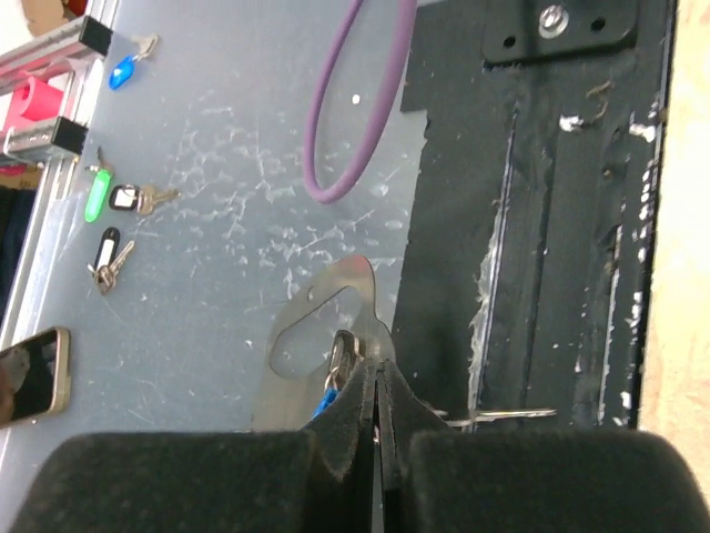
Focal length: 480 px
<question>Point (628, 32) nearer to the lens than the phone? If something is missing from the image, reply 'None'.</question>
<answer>yep</answer>
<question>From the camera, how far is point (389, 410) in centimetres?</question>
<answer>9.3</answer>
